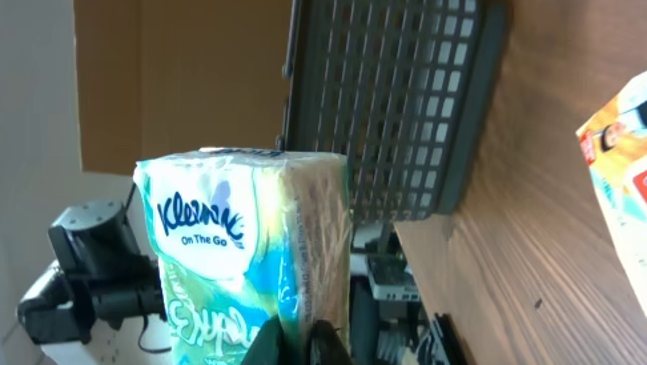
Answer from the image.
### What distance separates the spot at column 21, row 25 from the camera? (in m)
2.286 m

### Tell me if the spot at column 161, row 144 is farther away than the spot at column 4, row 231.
no

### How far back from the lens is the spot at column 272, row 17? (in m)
0.877 m

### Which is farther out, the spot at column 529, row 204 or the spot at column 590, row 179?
the spot at column 529, row 204

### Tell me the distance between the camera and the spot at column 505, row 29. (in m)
0.569 m

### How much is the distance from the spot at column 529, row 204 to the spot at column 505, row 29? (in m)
0.240 m

